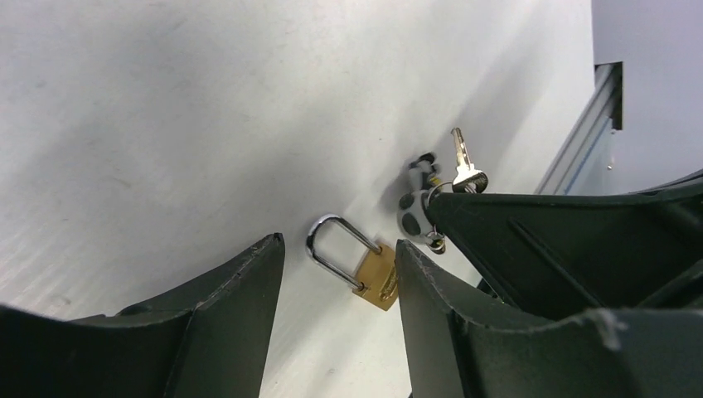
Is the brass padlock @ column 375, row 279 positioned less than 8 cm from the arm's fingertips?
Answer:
Yes.
